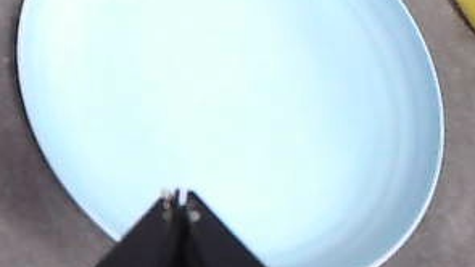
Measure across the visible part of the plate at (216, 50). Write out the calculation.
True size: about 20.5 cm
Edges: (21, 16), (442, 141)
Size in the image = sqrt((442 - 21)^2 + (141 - 16)^2) = 439 px
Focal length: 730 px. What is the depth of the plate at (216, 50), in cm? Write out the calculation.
Distance from the camera = focal length * true size / size in the image = 730 * 20.5 / 439 = 34.1 cm
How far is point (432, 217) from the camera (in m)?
0.349
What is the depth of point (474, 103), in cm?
38.9
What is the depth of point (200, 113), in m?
0.328
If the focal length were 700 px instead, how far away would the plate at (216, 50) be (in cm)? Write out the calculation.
Distance from the camera = focal length * true size / size in the image = 700 * 20.5 / 439 = 32.7 cm
